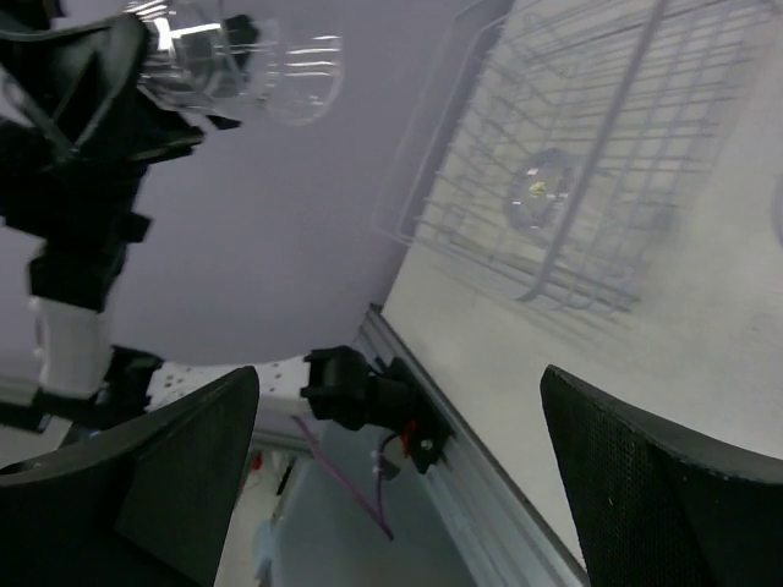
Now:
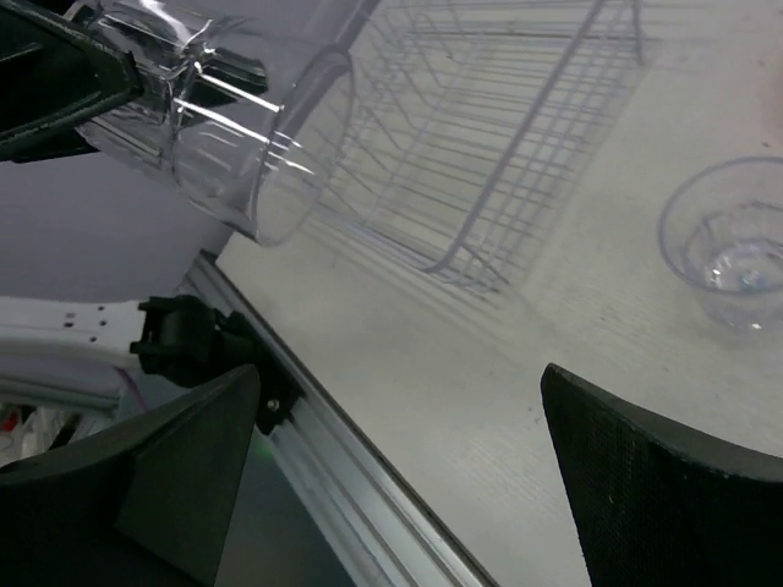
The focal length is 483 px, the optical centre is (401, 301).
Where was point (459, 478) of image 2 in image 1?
hidden
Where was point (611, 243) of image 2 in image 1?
[755, 235]
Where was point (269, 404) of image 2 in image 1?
[423, 443]
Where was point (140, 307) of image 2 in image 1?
[305, 359]
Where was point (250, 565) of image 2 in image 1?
out of view
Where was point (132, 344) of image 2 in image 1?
[302, 389]
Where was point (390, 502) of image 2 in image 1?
[534, 545]
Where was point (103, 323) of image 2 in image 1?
[278, 376]
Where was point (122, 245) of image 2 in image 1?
[306, 309]
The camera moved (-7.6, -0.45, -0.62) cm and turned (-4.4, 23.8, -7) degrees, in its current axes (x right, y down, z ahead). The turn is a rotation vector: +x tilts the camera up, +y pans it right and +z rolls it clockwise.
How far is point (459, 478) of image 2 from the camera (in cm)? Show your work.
Same point in image 1: hidden, so can't triangulate
Depth by eye ~ 39.9 cm
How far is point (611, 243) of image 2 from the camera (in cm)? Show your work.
Same point in image 1: (755, 235)
Lens distortion: small
With the camera's turn undone = (755, 235) rotated by (4.4, -23.8, 7) degrees = (516, 237)
Shift in x = 516 - 611 = -95 px
Pixels from centre = 516 - 401 = 115 px
Depth = (focal length * move right - pixels from centre * move ahead) / shift = (483 * (-7.6) - 115 * (-0.62)) / (-95) = (-3670.8 - (-71.3)) / (-95) = -3599.5 / (-95) = 37.9 cm
